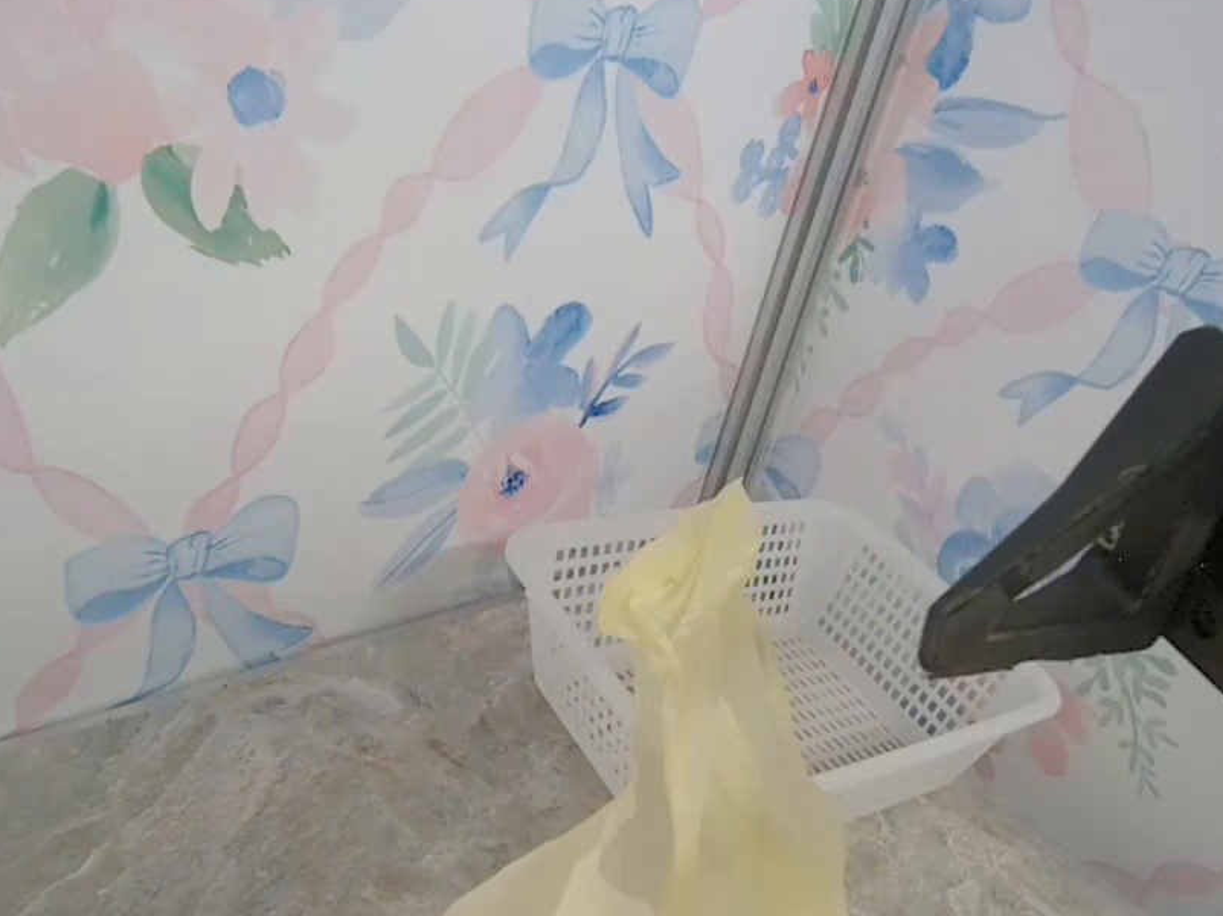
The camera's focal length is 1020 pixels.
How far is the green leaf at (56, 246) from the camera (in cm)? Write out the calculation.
Actual size: about 8.1 cm
Endpoints: (16, 335), (89, 176)
Size in the image = sqrt((89 - 16)^2 + (335 - 176)^2) = 175 px
Depth = focal length * actual size / size in the image = 1020 * 8.1 / 175 = 47.2 cm
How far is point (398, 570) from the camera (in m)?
0.761
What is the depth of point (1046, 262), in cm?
75.7
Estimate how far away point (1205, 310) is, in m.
0.690
